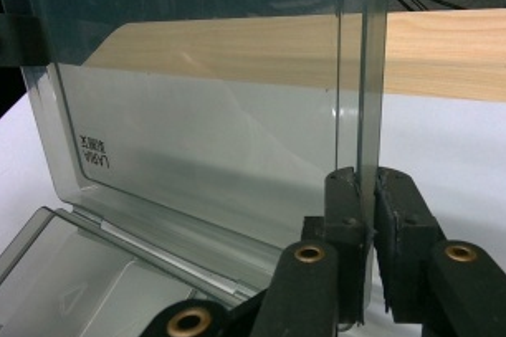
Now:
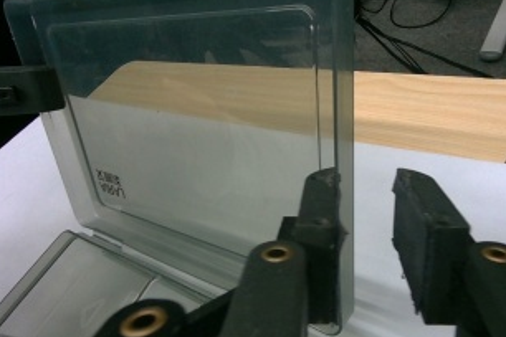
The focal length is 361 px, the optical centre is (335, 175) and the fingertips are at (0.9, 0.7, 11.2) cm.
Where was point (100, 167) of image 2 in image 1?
[83, 132]
